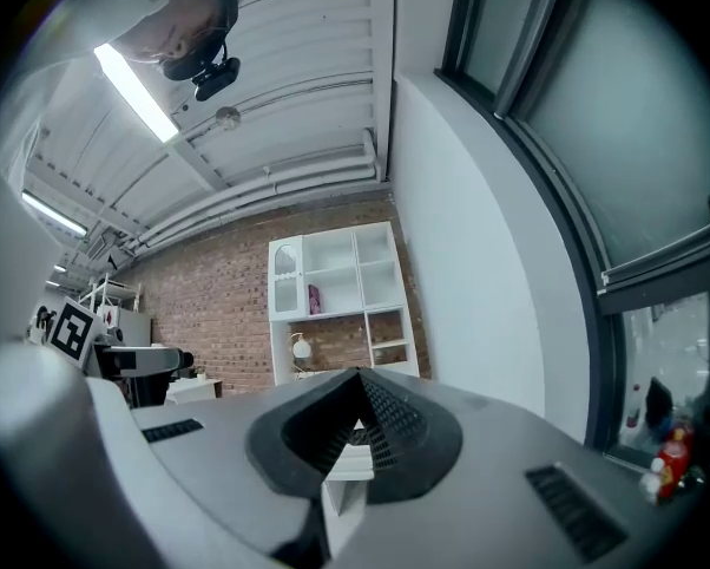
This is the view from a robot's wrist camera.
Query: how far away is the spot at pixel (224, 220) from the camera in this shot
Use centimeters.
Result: 192.8 centimeters
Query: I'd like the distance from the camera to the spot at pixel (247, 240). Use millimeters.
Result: 1841 millimeters
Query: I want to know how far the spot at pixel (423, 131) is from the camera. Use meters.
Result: 0.745 meters
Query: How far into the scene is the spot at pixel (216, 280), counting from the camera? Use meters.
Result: 1.765 meters
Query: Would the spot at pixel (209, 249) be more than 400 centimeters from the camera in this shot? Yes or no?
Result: no
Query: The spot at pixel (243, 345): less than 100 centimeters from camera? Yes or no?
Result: no
